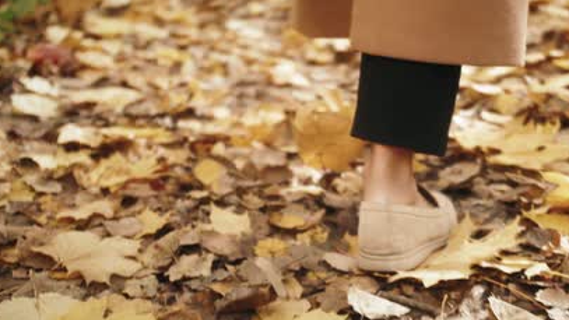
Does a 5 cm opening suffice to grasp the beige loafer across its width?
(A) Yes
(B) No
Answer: B
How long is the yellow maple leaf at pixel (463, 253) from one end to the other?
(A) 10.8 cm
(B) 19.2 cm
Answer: B
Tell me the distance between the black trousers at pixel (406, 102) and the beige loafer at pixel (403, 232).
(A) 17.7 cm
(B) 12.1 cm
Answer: A
